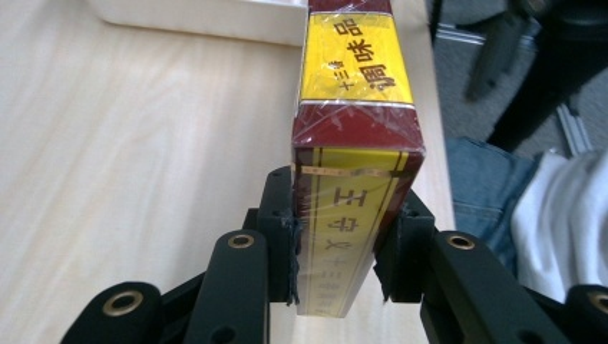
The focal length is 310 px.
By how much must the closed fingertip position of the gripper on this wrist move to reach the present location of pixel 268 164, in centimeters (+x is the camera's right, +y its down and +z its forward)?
(-3.7, -1.4, 12.8)

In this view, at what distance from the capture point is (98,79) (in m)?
0.26

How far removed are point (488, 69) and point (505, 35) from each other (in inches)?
0.68

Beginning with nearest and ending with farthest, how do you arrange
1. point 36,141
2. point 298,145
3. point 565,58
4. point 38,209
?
point 298,145, point 38,209, point 36,141, point 565,58

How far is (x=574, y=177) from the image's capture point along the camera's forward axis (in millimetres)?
311

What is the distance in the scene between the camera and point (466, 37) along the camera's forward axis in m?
1.29

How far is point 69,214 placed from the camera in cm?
21.1

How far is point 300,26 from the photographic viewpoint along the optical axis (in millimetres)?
268

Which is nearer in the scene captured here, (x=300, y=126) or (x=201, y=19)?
(x=300, y=126)

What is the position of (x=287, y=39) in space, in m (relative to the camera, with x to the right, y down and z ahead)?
(-0.015, -0.122, 0.284)

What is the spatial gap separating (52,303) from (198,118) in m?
0.16

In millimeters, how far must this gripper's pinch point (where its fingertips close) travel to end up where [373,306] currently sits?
126

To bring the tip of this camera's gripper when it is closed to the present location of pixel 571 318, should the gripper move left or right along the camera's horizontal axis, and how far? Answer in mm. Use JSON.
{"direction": "right", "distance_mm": 41}

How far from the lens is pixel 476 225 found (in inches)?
13.38

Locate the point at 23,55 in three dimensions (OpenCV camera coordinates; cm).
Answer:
(-24.2, -10.1, 26.7)

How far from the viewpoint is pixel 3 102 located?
0.804 feet

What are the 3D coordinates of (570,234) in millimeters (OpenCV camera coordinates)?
(225, 53, 262)

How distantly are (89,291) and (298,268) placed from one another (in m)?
0.17

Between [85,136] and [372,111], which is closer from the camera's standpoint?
[372,111]

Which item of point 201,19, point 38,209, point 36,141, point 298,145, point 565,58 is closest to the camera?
point 298,145

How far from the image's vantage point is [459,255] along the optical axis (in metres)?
0.07

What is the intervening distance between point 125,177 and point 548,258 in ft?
1.12

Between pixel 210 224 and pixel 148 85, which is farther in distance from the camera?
pixel 148 85

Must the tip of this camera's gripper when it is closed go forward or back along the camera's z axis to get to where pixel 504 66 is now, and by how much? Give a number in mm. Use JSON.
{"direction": "forward", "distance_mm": 28}

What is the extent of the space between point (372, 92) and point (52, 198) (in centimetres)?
24.3

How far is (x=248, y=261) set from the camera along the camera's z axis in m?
0.07

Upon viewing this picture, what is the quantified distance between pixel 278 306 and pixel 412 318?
87 mm
